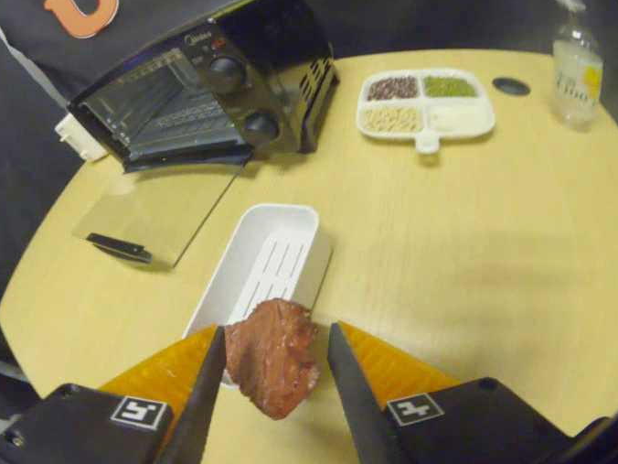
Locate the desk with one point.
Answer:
[489, 245]

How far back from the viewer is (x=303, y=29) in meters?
0.298

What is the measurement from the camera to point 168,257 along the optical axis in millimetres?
312

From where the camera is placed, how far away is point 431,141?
272 mm

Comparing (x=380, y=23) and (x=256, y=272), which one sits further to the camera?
(x=380, y=23)

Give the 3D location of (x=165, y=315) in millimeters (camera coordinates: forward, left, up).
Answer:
(261, 141, -99)

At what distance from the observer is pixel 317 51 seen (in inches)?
13.38

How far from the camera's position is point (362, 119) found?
0.328 metres

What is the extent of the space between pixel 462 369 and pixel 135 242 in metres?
0.405

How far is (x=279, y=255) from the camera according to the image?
9.99 inches

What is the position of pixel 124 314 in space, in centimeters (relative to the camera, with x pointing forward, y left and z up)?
(27.7, 20.7, -11.4)

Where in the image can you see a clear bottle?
(576, 76)

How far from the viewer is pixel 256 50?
21.5cm

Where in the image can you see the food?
(271, 355)

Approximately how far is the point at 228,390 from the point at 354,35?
67.4 centimetres

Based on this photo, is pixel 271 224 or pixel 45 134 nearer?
pixel 271 224

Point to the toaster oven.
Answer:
(206, 94)

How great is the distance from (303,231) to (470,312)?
15.7cm

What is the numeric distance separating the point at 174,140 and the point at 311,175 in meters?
0.238

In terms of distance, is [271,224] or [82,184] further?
[82,184]

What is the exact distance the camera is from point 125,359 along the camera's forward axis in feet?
0.769
